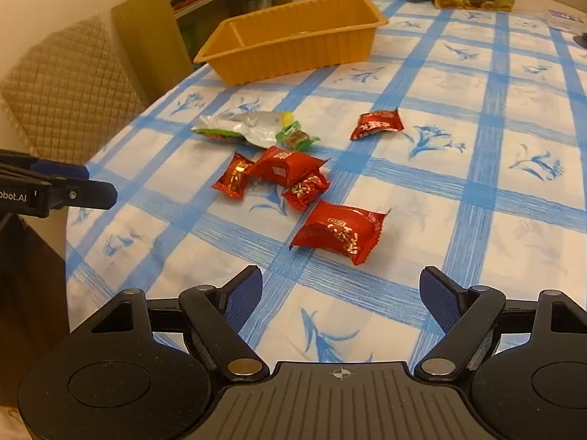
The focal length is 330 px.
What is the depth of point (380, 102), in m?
0.37
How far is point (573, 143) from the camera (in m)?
0.29
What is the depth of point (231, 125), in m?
0.35
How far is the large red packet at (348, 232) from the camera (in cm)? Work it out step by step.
Physical size ≈ 5.4 cm
Edge pixels: (306, 221), (378, 241)
Apparent size = sqrt((378 - 306)^2 + (241 - 221)^2) = 75 px
Distance = focal length * physical size / apparent size = 330 * 5.4 / 75 = 23.8 cm
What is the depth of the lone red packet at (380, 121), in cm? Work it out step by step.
Physical size ≈ 4.6 cm
Edge pixels: (355, 127), (400, 118)
Apparent size = sqrt((400 - 355)^2 + (127 - 118)^2) = 46 px
Distance = focal length * physical size / apparent size = 330 * 4.6 / 46 = 33.0 cm
